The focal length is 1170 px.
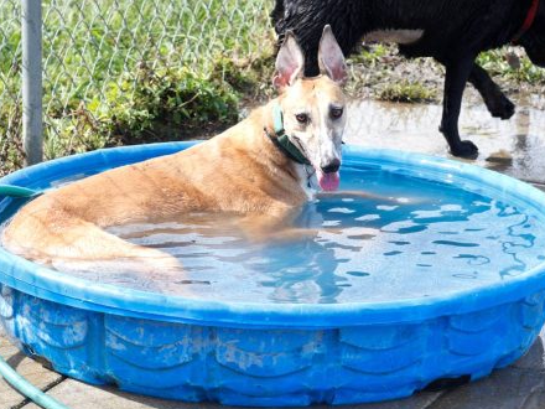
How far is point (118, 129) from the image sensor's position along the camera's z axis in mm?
6076

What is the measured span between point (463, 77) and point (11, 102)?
2297 mm

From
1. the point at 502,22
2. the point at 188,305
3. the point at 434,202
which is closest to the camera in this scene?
the point at 188,305

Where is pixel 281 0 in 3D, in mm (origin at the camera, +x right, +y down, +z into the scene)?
(46, -1014, 5811)

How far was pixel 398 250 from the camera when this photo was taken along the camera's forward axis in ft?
14.8

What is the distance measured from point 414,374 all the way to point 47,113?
309 cm

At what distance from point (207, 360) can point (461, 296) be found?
2.47 feet

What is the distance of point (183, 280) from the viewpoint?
158 inches

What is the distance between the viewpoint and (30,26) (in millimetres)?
5165

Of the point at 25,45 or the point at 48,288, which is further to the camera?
the point at 25,45

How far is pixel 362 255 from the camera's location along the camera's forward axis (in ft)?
14.7

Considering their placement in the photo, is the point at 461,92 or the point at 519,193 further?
the point at 461,92

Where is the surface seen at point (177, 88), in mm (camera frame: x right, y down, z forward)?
(-519, -634, 6397)

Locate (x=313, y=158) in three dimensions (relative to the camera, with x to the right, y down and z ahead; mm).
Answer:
(160, -180, 4514)

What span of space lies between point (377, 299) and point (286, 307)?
76 cm

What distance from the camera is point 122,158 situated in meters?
5.13

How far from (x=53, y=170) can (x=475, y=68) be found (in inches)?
102

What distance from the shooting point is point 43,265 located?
3846 millimetres

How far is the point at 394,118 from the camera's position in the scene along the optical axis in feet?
22.0

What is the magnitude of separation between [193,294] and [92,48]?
11.5 feet

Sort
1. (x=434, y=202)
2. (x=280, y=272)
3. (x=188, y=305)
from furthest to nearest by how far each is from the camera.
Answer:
(x=434, y=202) → (x=280, y=272) → (x=188, y=305)

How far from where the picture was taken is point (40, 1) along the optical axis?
5215mm

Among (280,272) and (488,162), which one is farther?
(488,162)
